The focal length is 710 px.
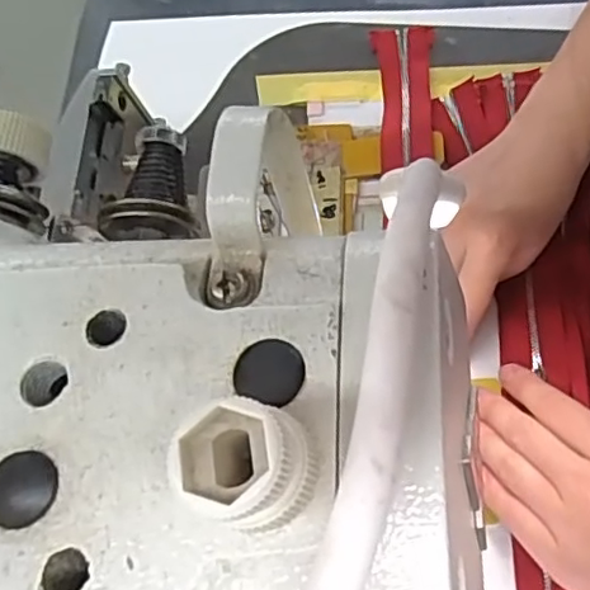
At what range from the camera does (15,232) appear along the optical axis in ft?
0.560

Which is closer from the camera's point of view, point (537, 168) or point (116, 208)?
point (116, 208)

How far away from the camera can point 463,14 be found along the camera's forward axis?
458 mm

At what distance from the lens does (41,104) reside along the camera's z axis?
1.873 ft

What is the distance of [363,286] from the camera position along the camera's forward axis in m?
0.137

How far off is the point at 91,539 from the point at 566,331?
11.72 inches

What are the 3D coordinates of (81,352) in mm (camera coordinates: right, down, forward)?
(-38, 10, 141)

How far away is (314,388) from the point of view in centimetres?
12.9

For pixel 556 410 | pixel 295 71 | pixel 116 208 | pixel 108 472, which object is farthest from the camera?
pixel 295 71

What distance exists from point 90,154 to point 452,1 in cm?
26.8

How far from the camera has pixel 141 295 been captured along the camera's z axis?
0.142 metres

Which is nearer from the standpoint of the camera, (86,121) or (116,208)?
(116,208)

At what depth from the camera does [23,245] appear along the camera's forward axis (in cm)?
16.7

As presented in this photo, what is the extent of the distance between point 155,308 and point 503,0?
0.413 meters

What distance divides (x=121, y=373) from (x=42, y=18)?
508 millimetres

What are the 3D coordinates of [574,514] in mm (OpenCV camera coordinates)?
(120, 95, 300)

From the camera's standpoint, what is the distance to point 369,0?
1.566 feet

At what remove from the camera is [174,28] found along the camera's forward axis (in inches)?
19.92

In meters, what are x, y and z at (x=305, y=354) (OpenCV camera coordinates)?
(0.002, 0.011, 0.132)

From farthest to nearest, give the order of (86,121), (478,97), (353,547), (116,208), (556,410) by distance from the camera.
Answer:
(478,97), (86,121), (556,410), (116,208), (353,547)

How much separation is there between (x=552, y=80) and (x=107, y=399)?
1.087 ft

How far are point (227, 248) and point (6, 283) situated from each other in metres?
0.042

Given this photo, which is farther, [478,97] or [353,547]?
[478,97]
